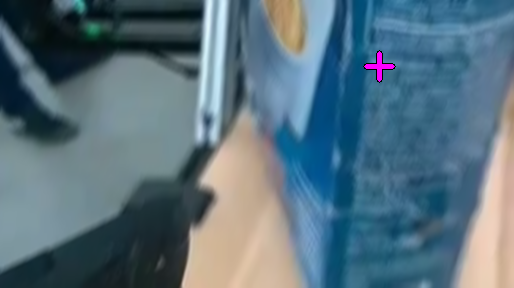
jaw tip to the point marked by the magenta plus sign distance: 5 centimeters
